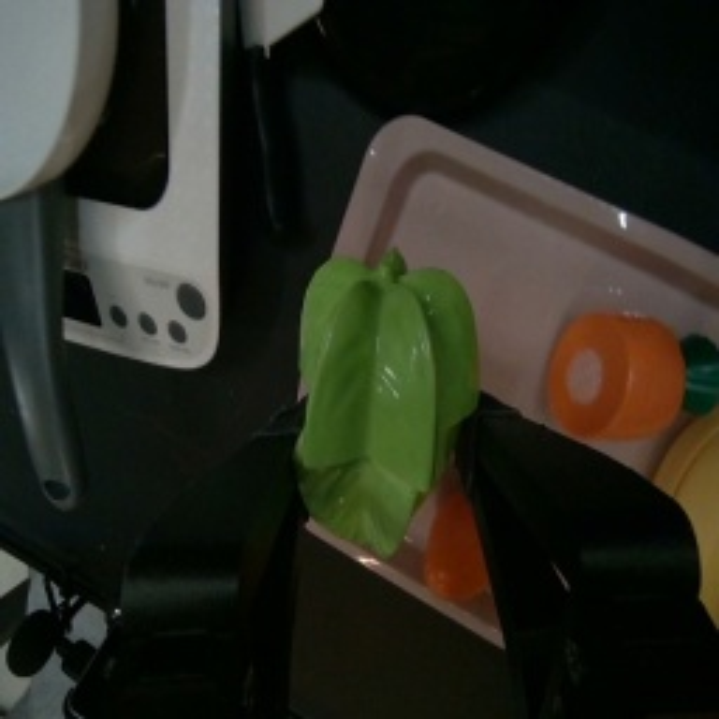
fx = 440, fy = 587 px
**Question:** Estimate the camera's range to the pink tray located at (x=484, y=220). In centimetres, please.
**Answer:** 16.1 cm

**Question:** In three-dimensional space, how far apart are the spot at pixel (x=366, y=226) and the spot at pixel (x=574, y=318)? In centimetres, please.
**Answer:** 8.0 cm

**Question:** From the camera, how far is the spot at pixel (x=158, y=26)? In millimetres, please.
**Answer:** 143 mm

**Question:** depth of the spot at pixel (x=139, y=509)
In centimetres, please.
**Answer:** 23.8 cm

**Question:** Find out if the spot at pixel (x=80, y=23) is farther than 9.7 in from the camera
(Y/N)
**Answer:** N

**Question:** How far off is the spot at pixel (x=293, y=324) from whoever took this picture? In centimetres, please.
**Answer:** 19.1 cm

